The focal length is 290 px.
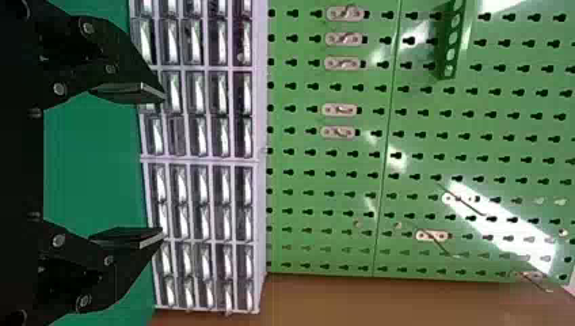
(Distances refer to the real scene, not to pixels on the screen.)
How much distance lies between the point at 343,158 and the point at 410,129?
17.8 cm

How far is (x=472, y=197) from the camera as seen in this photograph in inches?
29.99

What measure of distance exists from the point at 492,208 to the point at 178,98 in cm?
81.5

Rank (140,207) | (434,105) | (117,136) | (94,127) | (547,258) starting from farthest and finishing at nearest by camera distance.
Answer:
(547,258) > (434,105) > (140,207) > (117,136) > (94,127)

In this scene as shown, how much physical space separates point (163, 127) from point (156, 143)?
0.037m

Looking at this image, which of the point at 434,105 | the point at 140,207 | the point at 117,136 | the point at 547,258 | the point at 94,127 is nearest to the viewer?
the point at 94,127

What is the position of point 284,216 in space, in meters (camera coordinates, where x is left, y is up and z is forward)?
(0.013, -0.138, 0.799)

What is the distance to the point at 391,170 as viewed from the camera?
2.475ft

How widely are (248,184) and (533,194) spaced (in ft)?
2.407

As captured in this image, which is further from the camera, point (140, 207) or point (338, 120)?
point (338, 120)

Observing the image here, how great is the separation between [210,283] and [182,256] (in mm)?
88

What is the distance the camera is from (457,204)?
0.768 metres

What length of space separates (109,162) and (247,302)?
41.6cm

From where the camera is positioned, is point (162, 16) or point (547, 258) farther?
point (547, 258)

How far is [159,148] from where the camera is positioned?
590 millimetres

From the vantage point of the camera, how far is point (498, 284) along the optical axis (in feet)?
2.737

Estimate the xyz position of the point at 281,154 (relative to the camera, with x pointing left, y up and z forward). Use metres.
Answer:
(0.020, 0.030, 0.759)

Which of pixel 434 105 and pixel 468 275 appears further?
pixel 468 275

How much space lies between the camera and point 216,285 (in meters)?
0.646

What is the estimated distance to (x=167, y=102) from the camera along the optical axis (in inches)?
22.30

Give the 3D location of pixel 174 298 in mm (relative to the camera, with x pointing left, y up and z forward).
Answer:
(260, -300, 660)

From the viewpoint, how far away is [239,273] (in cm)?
64.8

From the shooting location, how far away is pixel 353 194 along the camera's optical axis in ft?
2.609
